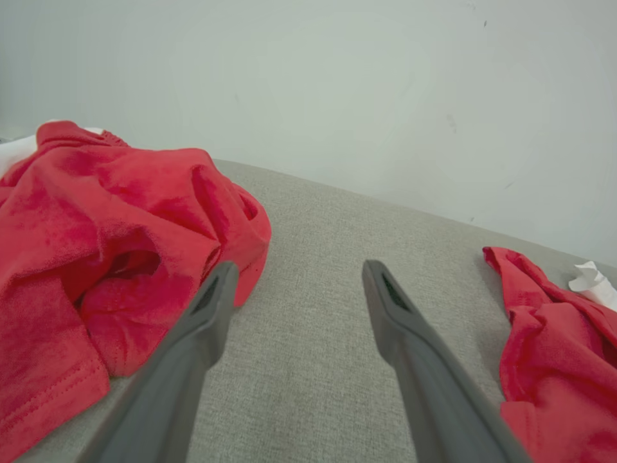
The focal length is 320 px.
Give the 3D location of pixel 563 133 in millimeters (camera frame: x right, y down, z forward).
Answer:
(444, -171, 553)

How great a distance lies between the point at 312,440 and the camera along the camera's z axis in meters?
0.157

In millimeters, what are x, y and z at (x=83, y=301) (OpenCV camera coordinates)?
(-118, 37, 157)

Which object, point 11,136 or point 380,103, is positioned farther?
point 11,136

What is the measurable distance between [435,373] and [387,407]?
13.3 centimetres

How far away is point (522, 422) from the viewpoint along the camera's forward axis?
16.5 centimetres

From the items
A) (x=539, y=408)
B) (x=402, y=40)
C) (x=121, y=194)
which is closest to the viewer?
(x=121, y=194)

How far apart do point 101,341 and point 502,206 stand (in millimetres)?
697

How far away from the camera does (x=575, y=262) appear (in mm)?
369

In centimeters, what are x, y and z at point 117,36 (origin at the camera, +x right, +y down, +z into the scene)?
(-35.4, -36.2, 54.1)

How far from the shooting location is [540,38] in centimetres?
48.2

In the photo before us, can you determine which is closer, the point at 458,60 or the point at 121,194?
the point at 121,194

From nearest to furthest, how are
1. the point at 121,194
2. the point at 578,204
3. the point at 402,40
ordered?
1. the point at 121,194
2. the point at 402,40
3. the point at 578,204

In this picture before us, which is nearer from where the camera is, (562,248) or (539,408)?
(539,408)

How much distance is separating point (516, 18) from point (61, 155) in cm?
61.9

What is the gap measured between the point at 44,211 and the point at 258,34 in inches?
20.30

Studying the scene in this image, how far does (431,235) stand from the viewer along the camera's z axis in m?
0.342

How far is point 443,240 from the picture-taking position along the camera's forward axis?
0.336 meters

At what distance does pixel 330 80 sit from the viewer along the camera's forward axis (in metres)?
0.548

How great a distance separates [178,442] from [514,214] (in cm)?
73.3

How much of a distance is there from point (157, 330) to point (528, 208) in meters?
0.702

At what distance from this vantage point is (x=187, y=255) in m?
0.145

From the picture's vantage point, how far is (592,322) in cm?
22.2
